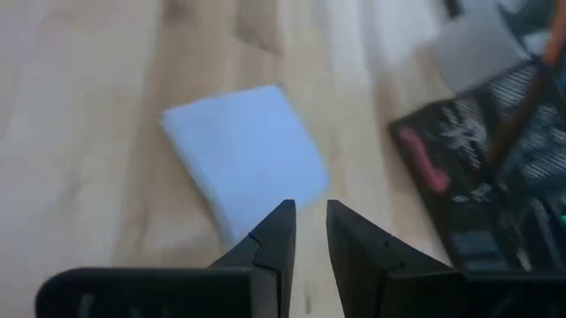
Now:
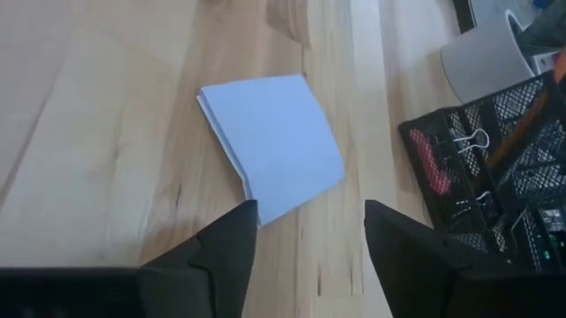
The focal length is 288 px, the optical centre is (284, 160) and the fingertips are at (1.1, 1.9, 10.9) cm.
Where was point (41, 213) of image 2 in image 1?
out of view
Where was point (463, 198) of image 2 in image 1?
[462, 194]
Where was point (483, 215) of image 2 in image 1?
[484, 210]
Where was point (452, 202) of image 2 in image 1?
[450, 199]
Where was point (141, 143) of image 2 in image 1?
[102, 176]
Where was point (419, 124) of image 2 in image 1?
[408, 121]
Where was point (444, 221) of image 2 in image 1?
[445, 219]
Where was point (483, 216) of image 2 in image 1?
[484, 211]
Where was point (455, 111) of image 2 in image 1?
[446, 105]
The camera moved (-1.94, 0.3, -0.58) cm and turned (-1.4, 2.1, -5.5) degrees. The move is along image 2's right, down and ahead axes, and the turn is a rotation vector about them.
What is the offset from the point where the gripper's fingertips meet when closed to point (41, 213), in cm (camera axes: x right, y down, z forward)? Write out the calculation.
Same point in image 1: out of view, so can't triangulate
Depth ≈ 9.6 cm
Right of the camera = (x - centre x) · depth / focal length = (41 - 284) · 9.6 / 288 = -8.1 cm
Down from the camera = (y - centre y) · depth / focal length = (213 - 160) · 9.6 / 288 = 1.8 cm
Offset = (right, down, depth) - fingertips = (-8.1, 1.8, 9.6) - (1.1, 1.9, 10.9) = (-9.2, -0.1, -1.3) cm
Between the fingers? no
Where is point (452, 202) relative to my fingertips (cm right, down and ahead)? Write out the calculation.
Same point in image 1: (450, 199)
Lens distortion: small
Corrected for the turn = (450, 199) rotated by (1.4, -2.1, 5.5) degrees = (432, 206)
Shift in x = 432 - 452 = -20 px
Pixels from centre = 432 - 284 = 148 px
Depth = (focal length · move right - pixels from centre · move ahead) / shift = (288 · (-1.94) - 148 · (-0.58)) / (-20) = (-558.72 - (-85.84)) / (-20) = -472.88 / (-20) = 23.6 cm
Right of the camera = (x - centre x) · depth / focal length = (452 - 284) · 23.6 / 288 = 13.8 cm
Down from the camera = (y - centre y) · depth / focal length = (202 - 160) · 23.6 / 288 = 3.4 cm
Offset = (right, down, depth) - fingertips = (13.8, 3.4, 23.6) - (1.1, 1.9, 10.9) = (12.7, 1.5, 12.7) cm
Between the fingers? no
